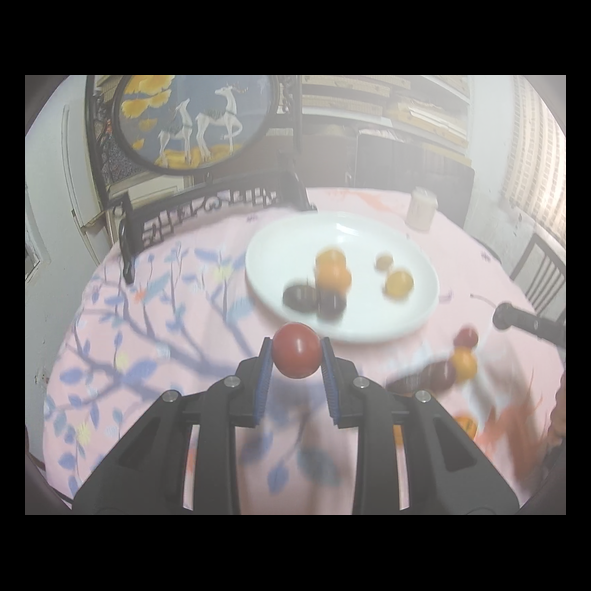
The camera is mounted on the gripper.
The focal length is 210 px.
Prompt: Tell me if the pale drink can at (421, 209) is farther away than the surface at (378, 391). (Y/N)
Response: Y

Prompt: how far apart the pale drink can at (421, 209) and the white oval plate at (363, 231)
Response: 170 mm

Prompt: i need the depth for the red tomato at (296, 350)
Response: 105 mm

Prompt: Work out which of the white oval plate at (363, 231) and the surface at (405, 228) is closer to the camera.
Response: The white oval plate at (363, 231)

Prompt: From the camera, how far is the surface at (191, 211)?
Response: 338 mm

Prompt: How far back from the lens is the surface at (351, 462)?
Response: 119 mm

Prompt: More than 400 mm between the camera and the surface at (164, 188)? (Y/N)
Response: Y

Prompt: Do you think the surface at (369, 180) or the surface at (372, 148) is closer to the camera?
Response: The surface at (372, 148)

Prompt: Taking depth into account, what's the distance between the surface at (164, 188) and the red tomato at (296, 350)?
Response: 1193 mm

